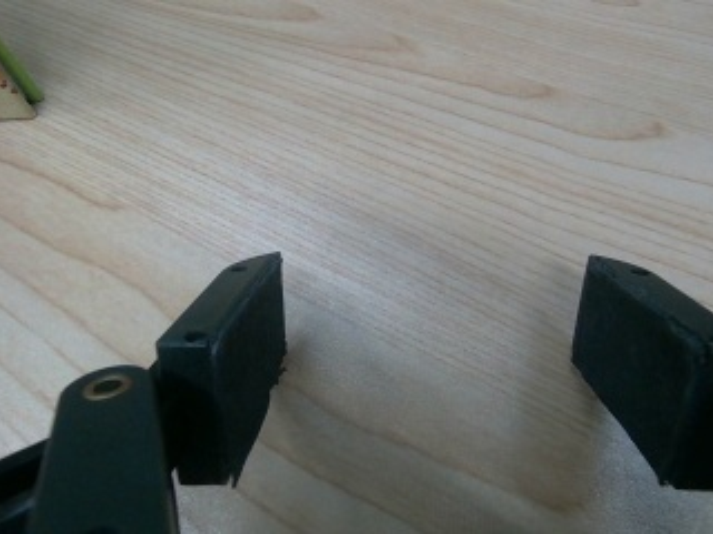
Going by depth from the camera, is the spot at column 455, row 92 the nearer one relative to the spot at column 437, row 394? Reply YES or NO.
Answer: NO
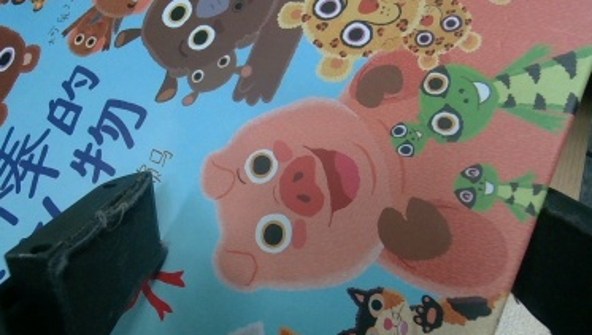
Going by depth from the camera, is the spot at column 208, row 94 the nearer one relative to the spot at column 543, row 67? Reply YES or NO.
Answer: NO
